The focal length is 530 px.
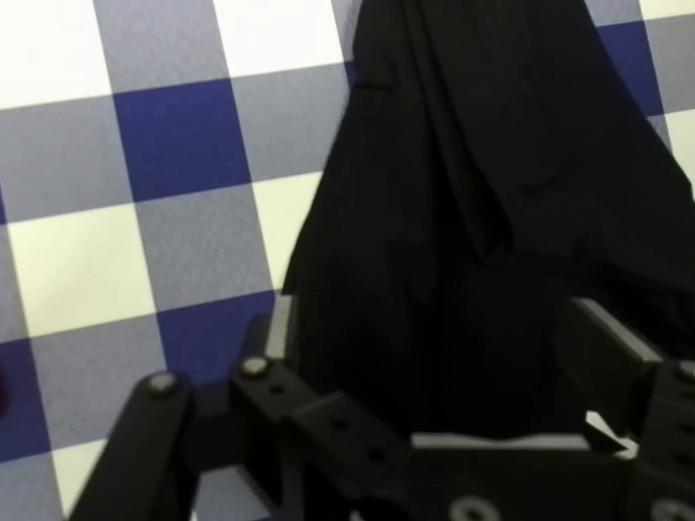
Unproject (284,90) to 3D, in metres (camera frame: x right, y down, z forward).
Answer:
(-0.023, -0.063, 0.198)

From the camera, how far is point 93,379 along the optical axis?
180mm

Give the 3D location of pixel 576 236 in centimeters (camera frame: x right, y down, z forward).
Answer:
(7.5, -0.8, 17.7)

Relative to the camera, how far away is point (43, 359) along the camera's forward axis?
0.18 meters

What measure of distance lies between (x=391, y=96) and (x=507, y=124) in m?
0.04

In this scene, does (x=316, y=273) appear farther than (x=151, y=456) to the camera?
Yes

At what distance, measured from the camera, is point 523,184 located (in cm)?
17.6

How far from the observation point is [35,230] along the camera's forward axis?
7.08 inches

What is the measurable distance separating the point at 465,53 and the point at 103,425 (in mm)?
177

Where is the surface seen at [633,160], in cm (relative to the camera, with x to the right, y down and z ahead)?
(10.0, -3.5, 19.0)

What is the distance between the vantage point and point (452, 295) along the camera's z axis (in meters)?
0.19

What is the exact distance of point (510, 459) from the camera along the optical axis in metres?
0.10

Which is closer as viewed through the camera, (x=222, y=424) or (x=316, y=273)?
(x=222, y=424)

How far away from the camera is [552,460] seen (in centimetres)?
9.5

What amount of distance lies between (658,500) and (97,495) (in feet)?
0.27

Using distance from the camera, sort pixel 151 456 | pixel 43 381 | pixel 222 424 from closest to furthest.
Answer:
pixel 151 456, pixel 222 424, pixel 43 381

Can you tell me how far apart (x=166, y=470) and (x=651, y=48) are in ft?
0.79

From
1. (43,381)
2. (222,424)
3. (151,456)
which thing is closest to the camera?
(151,456)

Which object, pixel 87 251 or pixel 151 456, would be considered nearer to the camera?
pixel 151 456

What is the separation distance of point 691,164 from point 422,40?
12.7 cm

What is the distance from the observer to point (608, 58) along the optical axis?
204 millimetres

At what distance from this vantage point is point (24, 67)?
18.3 cm

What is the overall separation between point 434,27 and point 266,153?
7.3 centimetres
